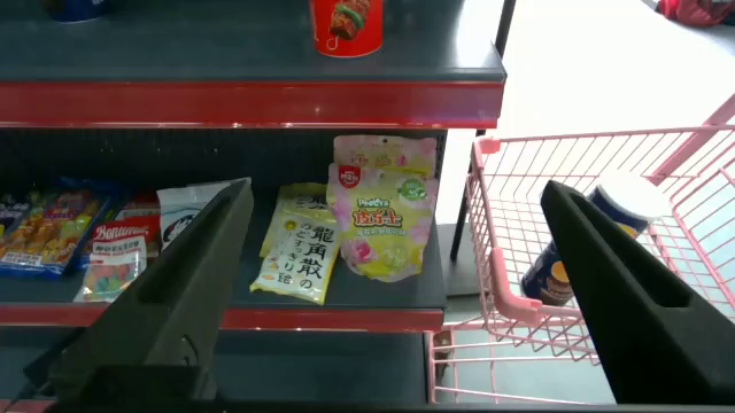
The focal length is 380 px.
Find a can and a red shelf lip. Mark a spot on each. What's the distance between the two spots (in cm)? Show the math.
Can: at (346, 18), depth ≈ 32.3 cm
Red shelf lip: at (440, 104), depth ≈ 33.1 cm
Difference across the image ≈ 11.0 cm
Depth difference = 33.1 - 32.3 = 0.8 cm
Distance = √(difference across the image² + depth difference²) = √(11.0² + 0.8²) = 11.0 cm
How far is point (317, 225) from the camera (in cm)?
72.9
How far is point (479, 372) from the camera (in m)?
1.034
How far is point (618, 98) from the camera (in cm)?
208.8
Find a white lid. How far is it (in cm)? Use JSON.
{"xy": [628, 191], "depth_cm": 39.6}
